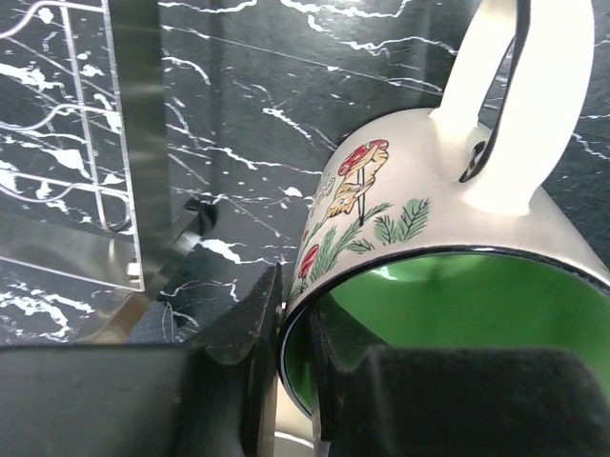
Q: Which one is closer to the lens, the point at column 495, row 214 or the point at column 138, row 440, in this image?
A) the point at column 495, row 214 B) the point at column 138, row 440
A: B)
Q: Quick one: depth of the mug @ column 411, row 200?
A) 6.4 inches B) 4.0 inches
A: B)
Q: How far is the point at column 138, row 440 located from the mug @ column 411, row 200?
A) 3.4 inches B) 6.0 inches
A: A)
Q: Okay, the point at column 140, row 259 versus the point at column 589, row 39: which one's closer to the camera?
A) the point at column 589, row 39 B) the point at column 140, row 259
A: A)
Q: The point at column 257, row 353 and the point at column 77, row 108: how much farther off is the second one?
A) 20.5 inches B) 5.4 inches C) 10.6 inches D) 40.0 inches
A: B)
